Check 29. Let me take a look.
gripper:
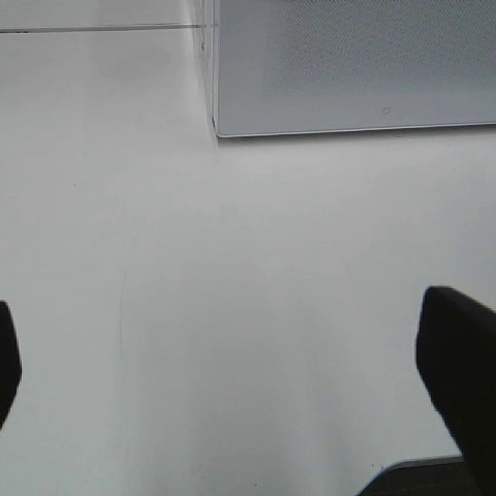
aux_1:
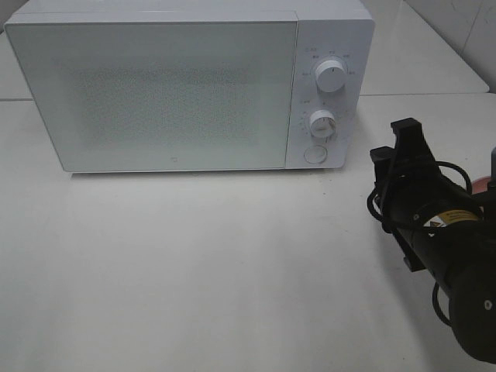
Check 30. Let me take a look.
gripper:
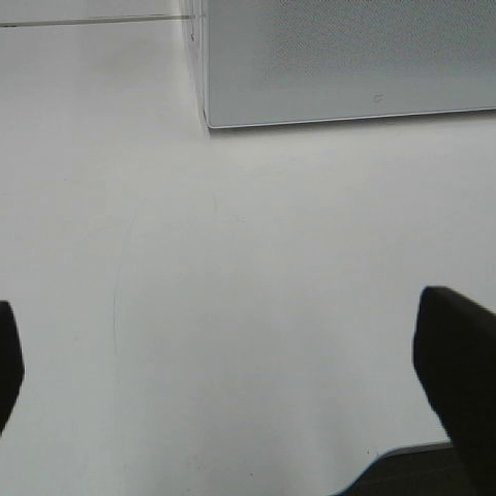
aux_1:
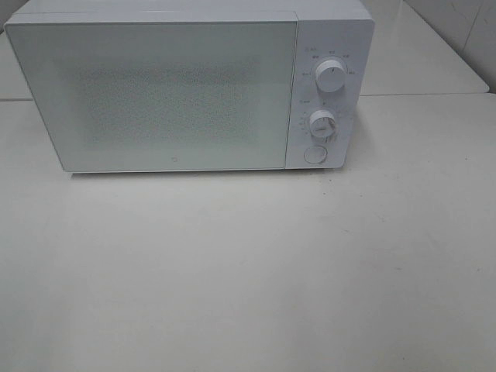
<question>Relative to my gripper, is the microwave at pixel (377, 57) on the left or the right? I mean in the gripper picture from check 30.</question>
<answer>Compared with the jaws, the microwave at pixel (377, 57) is off to the right.</answer>
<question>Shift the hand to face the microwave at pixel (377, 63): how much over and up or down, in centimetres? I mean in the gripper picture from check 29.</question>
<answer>In the wrist camera view, aligning the jaws with the microwave at pixel (377, 63) takes a move of 15.8 cm right and 4.3 cm up.</answer>
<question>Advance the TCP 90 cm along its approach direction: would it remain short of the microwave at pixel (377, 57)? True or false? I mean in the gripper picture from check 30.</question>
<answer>False.</answer>
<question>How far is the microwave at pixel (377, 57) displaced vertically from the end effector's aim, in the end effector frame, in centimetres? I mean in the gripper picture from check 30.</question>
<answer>Aligning the fingers with the microwave at pixel (377, 57), as seen in the wrist camera, takes a vertical move of 4.8 cm up.</answer>
